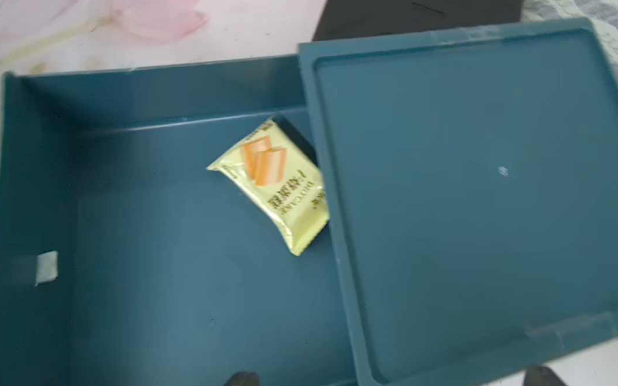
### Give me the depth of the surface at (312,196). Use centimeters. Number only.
24.9

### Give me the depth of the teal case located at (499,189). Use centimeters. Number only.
19.9

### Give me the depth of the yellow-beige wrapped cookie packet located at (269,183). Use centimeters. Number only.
25.3

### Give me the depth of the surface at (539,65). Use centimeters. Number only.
21.9

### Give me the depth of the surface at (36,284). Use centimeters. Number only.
23.0

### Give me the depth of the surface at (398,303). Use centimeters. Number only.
18.6

